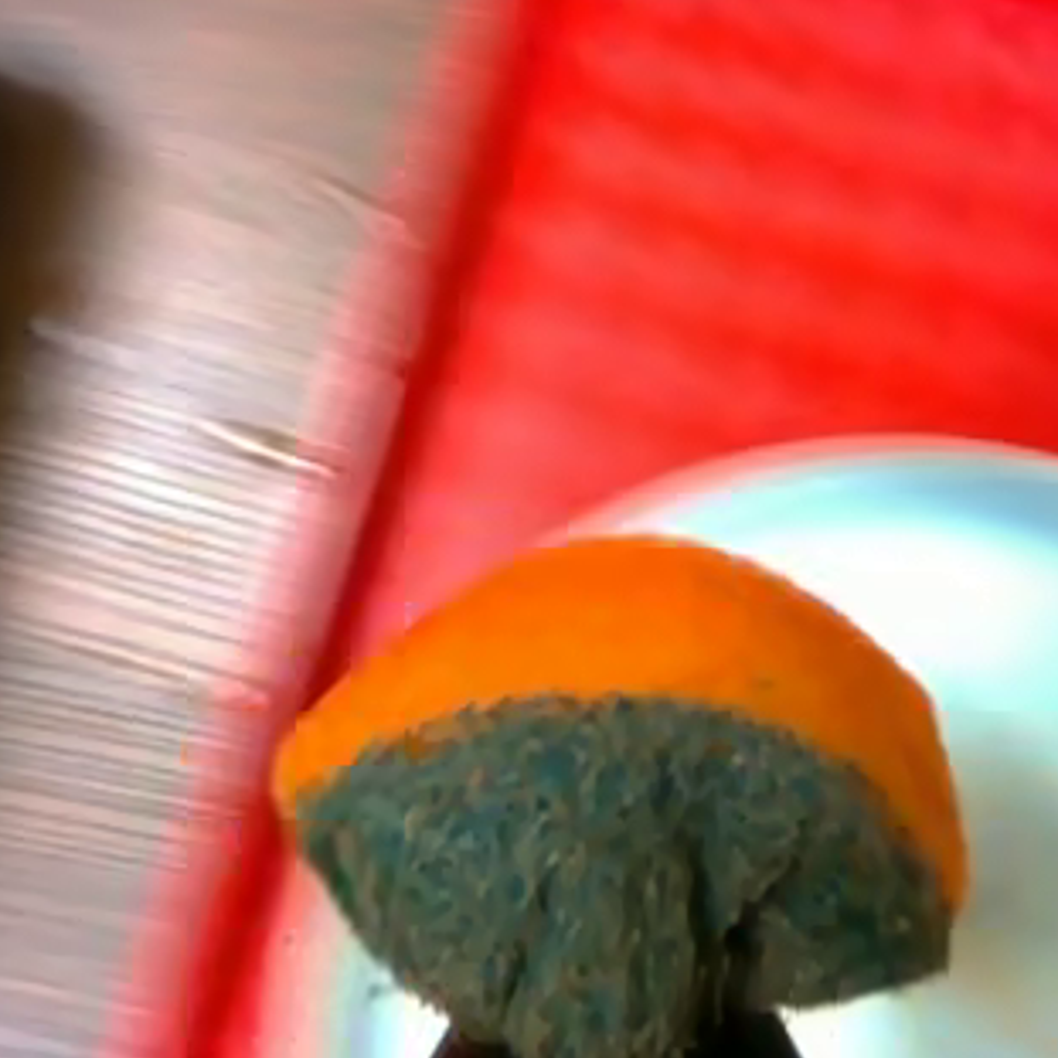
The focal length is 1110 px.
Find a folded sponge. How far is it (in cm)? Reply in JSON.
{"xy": [624, 797], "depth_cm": 7.2}
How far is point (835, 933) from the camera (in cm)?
8.1
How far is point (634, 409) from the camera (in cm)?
19.0
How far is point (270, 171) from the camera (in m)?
0.202
